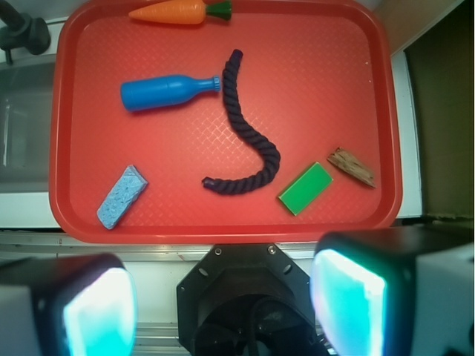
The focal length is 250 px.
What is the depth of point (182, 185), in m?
0.29
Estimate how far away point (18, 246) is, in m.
0.30
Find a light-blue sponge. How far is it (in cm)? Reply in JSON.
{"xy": [122, 195], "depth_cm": 27.2}
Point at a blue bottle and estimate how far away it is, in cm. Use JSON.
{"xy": [165, 92], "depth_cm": 26.9}
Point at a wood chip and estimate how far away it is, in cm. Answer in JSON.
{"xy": [352, 166], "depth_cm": 28.2}
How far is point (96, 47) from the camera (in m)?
0.30
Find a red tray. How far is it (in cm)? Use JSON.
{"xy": [311, 44], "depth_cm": 30.3}
